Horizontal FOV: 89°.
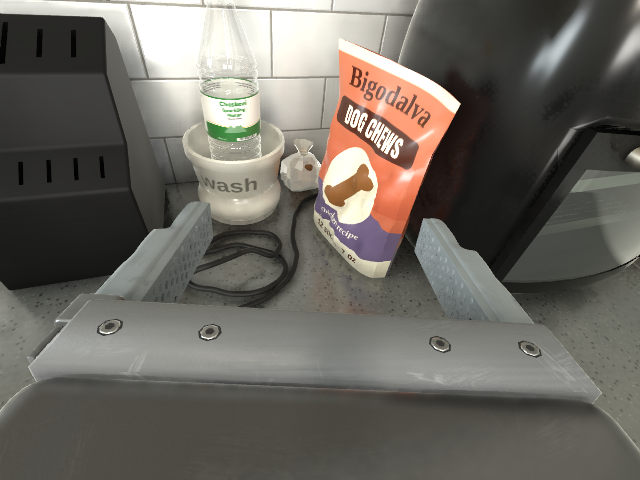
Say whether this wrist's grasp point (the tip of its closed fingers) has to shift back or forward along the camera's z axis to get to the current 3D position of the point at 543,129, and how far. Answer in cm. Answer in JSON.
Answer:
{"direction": "forward", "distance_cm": 7.4}

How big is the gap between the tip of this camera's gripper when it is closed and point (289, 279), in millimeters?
221

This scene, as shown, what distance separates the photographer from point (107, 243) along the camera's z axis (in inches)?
13.09

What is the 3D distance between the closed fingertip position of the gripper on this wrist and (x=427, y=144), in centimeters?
17.8

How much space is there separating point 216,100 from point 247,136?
51 mm

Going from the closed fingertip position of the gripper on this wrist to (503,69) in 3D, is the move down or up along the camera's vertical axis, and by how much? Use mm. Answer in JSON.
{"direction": "up", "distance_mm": 123}

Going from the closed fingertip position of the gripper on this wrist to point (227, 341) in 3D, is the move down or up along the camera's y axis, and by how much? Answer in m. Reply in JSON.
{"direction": "down", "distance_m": 0.027}

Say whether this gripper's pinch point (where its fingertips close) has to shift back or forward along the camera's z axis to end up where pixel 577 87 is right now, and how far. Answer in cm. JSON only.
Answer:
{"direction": "forward", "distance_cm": 5.4}

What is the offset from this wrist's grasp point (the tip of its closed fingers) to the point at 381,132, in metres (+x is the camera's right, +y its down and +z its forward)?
(0.063, -0.102, 0.162)

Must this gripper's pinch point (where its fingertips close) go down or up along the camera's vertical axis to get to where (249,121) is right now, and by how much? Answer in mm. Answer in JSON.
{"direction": "up", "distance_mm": 128}

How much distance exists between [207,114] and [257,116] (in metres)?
0.055

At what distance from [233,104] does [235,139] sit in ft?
0.131

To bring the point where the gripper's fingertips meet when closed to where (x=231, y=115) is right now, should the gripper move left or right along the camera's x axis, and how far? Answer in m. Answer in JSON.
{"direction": "left", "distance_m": 0.095}

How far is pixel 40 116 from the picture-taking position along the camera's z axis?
0.278 m

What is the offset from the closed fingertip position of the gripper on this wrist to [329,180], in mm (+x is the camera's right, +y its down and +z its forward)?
(13, -64, 219)

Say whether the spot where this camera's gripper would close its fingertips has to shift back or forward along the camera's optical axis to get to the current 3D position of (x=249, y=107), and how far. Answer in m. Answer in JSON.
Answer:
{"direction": "forward", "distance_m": 0.193}

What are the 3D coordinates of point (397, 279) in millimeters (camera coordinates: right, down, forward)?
(95, 48, 396)

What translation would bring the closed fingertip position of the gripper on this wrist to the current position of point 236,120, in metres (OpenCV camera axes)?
(-0.091, -0.126, 0.193)

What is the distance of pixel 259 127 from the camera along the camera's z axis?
38.9 centimetres

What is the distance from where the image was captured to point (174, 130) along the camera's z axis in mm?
443
